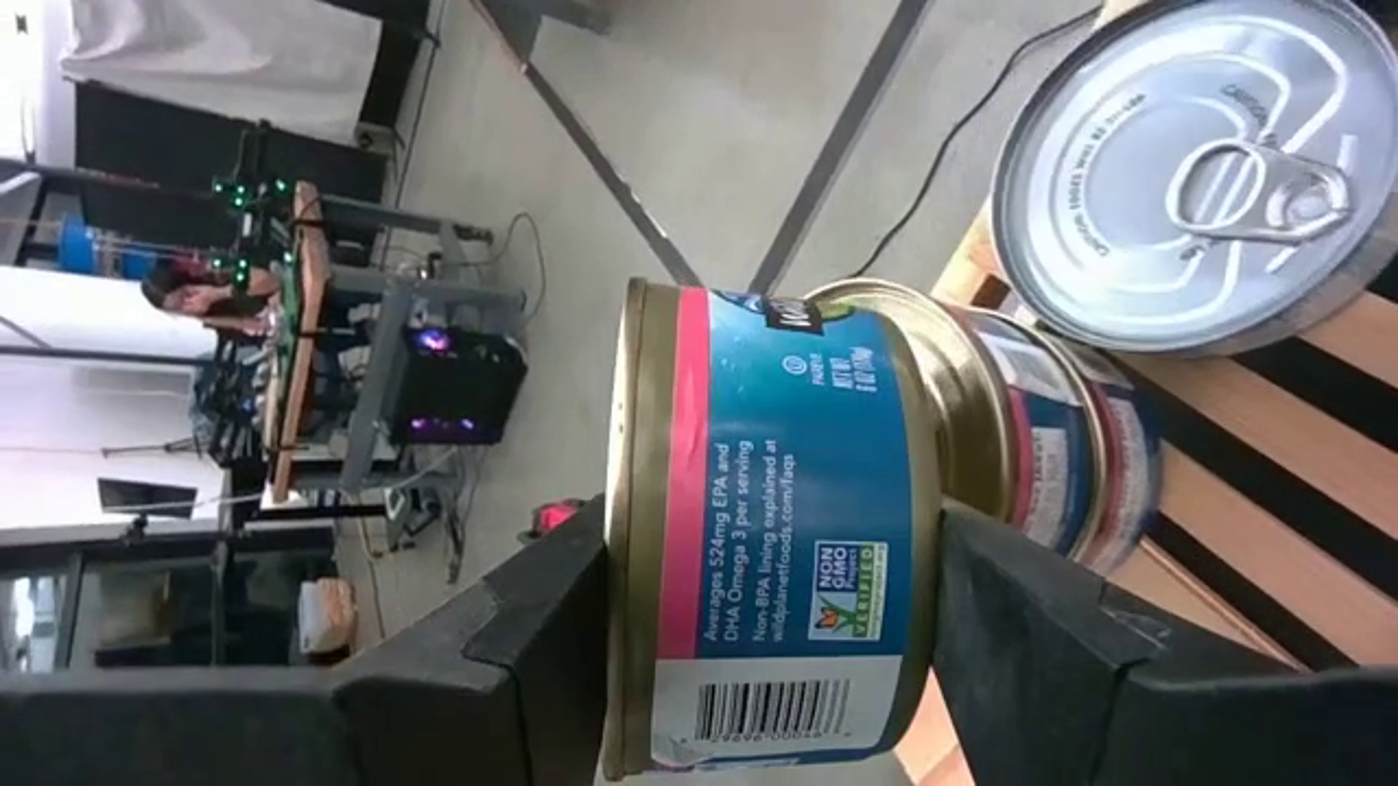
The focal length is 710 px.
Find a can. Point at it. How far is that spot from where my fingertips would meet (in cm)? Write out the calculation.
Where the fingertips would meet: at (770, 523), depth ≈ 11.0 cm
Can: at (774, 492), depth ≈ 9.3 cm
Forward = object depth − fingertip depth = 9.3 − 11.0 = -1.7 cm
Right of the fingertips ≈ -0.1 cm
Down from the fingertips ≈ -0.7 cm
Total distance = √(forward² + right² + down²) = √((-1.7)² + (-0.1)² + (-0.7)²) = 1.8 cm
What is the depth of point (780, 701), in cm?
9.6
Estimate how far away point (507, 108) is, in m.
3.37
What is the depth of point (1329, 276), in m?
0.14
